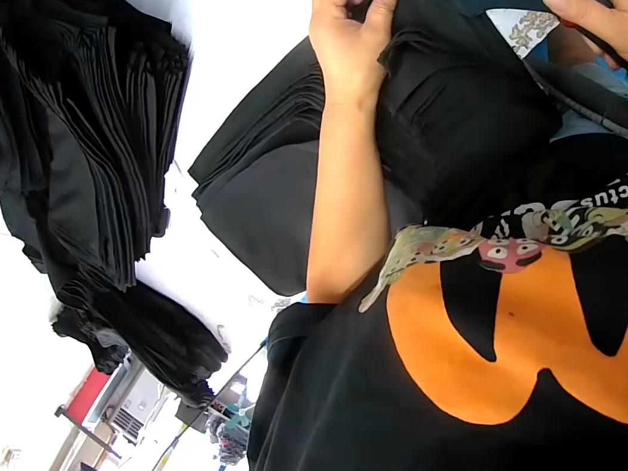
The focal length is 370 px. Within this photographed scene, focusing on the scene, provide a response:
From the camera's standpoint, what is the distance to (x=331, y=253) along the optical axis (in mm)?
338

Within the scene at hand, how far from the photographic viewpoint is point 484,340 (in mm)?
141

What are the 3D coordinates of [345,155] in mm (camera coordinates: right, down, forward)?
(26, -69, 313)

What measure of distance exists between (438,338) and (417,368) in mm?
18

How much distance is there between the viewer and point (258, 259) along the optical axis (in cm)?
59.9

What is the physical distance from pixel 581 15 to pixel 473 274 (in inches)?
7.50

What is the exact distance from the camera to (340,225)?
32.9 centimetres

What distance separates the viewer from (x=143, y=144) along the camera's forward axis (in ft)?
1.730

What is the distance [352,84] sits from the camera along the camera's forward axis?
11.27 inches

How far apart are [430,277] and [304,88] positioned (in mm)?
269

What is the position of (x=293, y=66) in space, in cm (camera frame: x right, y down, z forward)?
(-3.0, -18.4, 37.2)

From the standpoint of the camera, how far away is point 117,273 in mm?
666

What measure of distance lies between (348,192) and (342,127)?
0.058 metres

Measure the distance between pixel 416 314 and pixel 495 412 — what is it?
60 millimetres

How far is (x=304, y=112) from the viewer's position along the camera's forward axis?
380 millimetres

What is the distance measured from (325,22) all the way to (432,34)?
9.2 cm

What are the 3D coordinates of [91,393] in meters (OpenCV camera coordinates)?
(-2.574, 1.720, 3.216)

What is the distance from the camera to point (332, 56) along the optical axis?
0.930 ft
